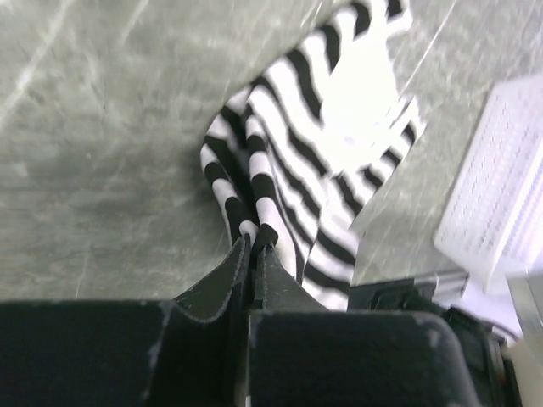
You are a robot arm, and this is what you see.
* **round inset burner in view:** no
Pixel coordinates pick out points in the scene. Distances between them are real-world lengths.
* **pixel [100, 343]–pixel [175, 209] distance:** 0.224 meters
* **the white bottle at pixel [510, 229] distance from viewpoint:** can't see any white bottle
